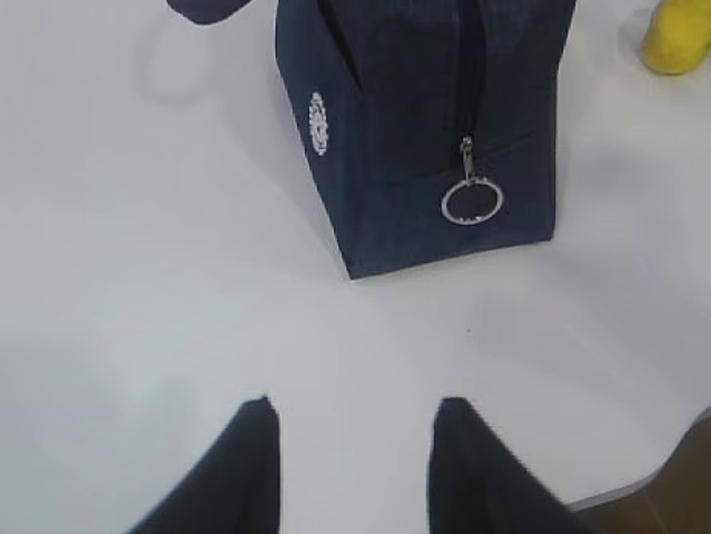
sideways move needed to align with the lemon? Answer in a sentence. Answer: It's 207 mm right.
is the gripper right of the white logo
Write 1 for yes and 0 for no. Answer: 1
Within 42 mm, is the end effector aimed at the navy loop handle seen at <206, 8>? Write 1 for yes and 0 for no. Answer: 0
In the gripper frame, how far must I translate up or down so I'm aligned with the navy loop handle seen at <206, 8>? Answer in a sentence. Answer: It's 55 mm up in the gripper's frame.
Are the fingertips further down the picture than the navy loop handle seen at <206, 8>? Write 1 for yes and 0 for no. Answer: 1.
